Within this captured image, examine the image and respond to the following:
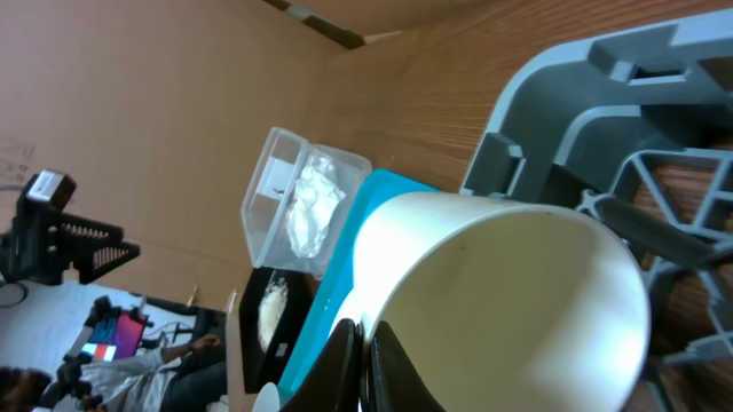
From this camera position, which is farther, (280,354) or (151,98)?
(151,98)

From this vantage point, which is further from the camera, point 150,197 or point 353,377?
point 150,197

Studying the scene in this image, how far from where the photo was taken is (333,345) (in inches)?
3.04

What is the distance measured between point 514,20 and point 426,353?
1.111 ft

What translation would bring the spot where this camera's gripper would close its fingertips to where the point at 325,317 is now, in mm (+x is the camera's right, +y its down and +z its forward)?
(-50, 116, 399)

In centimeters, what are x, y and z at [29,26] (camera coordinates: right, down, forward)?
(-67.6, -36.0, 74.7)

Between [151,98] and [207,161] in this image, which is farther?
[207,161]

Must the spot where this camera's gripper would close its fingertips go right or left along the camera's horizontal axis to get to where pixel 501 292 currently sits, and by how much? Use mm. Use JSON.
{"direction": "right", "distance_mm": 53}

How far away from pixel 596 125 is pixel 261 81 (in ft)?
2.92

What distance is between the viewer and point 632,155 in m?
0.19

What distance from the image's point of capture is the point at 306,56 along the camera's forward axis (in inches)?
38.21

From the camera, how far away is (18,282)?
412mm

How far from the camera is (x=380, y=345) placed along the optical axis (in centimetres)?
7.7

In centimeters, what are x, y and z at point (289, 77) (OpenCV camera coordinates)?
(-19.3, -33.1, 96.6)

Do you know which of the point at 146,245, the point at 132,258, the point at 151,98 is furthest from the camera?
the point at 146,245

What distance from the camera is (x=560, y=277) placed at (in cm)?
12.6

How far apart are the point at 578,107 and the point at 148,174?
3.101 ft

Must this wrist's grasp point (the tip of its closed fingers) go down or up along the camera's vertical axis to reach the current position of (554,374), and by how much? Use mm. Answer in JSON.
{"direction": "down", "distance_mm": 23}

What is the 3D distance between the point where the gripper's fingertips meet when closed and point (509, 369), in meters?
0.07

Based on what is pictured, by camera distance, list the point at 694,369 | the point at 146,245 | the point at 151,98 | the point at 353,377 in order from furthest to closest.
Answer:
the point at 146,245
the point at 151,98
the point at 694,369
the point at 353,377

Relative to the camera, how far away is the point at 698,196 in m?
0.18

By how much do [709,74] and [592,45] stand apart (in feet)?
0.12

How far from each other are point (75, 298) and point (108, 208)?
9.868 ft

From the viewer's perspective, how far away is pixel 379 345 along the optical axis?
77 millimetres

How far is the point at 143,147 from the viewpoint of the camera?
0.87 m

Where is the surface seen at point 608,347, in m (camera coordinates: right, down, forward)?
(0.077, 0.045, 0.116)

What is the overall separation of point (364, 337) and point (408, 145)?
38.8 centimetres
